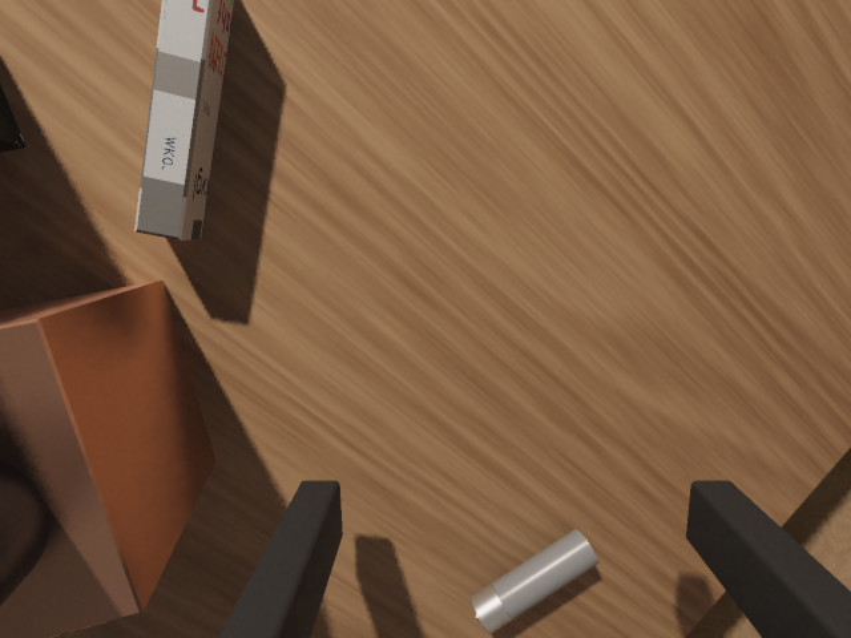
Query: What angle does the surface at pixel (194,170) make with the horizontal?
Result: 88 degrees
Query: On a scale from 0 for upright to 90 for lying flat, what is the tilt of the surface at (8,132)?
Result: 0 degrees
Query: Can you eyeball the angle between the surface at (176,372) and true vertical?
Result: 0 degrees
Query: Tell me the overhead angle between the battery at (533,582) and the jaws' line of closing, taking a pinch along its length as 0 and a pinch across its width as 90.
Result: 28 degrees
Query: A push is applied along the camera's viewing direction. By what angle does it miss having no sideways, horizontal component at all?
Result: 15 degrees
